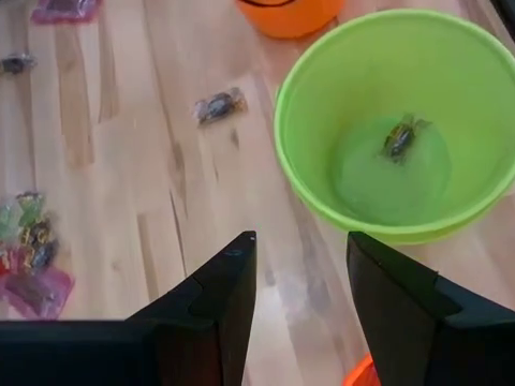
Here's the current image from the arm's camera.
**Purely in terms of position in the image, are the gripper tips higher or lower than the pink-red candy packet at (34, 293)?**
The gripper tips are higher in the image.

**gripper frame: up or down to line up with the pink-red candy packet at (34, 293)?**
In gripper coordinates, pointing straight at the pink-red candy packet at (34, 293) requires the gripper to move down.

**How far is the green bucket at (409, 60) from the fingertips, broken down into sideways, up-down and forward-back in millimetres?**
The fingertips need to go 85mm to the right, 57mm up and 174mm forward.

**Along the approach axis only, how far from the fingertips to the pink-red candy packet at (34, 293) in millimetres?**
Approximately 224mm.

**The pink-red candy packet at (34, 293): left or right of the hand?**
I'd say left.

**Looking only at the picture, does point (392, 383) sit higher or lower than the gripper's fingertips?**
Point (392, 383) is lower in the picture.

